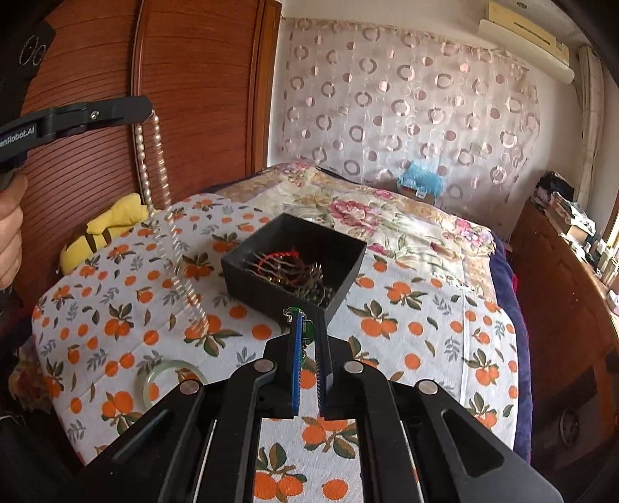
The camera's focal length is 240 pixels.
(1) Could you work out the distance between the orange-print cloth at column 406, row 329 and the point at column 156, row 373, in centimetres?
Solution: about 28.7 cm
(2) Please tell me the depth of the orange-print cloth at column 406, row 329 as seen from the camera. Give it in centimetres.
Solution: about 26.3 cm
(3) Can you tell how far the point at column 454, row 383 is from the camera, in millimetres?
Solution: about 204 mm
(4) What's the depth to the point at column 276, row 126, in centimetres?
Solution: about 207.1 cm
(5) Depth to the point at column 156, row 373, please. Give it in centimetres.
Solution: about 18.7 cm
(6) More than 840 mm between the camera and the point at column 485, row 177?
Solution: yes
